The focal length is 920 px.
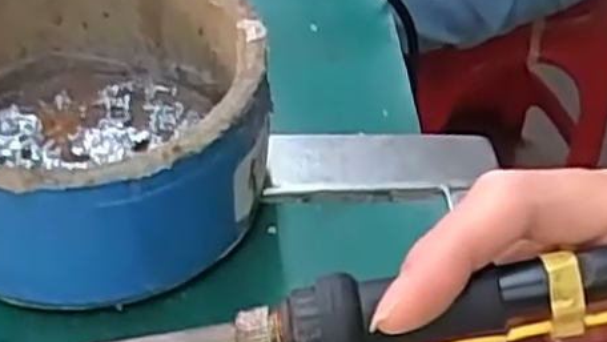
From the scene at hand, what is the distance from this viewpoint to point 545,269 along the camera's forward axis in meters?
0.217

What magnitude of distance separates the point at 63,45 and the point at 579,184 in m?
0.224

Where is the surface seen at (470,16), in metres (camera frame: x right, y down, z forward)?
(0.171, -0.158, 0.925)

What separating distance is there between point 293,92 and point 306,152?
55 mm

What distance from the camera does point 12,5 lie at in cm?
34.6

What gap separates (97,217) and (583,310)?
0.457 feet

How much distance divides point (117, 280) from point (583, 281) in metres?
0.148

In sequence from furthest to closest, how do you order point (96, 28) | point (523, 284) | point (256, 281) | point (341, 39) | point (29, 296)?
point (341, 39) > point (96, 28) > point (256, 281) > point (29, 296) > point (523, 284)

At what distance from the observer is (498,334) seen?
0.222 metres

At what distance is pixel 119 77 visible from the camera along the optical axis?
1.258ft

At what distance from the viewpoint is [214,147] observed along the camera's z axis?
0.279m

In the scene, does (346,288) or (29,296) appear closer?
(346,288)

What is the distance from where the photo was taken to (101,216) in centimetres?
27.2

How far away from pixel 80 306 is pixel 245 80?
0.297ft

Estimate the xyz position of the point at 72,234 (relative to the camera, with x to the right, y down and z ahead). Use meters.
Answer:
(-0.067, 0.019, 0.275)

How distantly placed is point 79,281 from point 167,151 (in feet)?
0.177

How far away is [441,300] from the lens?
0.685ft

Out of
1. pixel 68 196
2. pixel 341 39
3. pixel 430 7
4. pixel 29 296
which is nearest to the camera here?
pixel 68 196

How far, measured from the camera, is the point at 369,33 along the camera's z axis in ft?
1.408

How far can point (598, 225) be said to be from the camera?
0.731ft

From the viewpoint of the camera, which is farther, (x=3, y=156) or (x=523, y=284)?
(x=3, y=156)

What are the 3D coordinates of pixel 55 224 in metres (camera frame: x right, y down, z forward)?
(-0.071, 0.015, 0.271)

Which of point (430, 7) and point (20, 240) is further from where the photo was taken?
point (430, 7)
